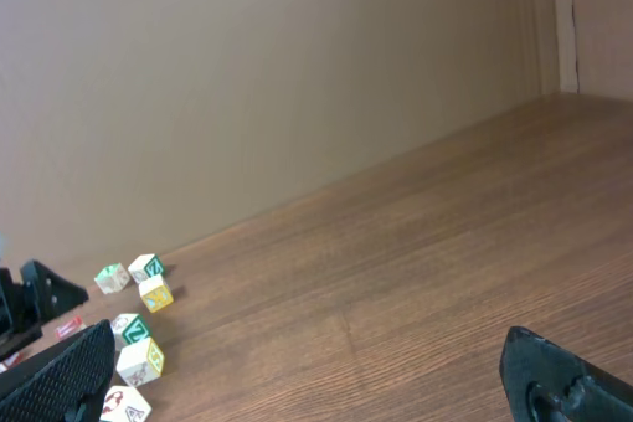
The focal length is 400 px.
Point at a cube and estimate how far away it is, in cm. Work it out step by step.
Pixel: (142, 359)
Edge pixels: (133, 344), (147, 381)
Size in the image = √((147 − 133)² + (381 − 344)²) = 40 px
Actual size ≈ 3.7 cm
Depth = focal length × actual size / size in the image = 400 × 3.7 / 40 = 37.0 cm
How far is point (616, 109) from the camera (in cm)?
52.1
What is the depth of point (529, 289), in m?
0.318
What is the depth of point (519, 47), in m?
0.616
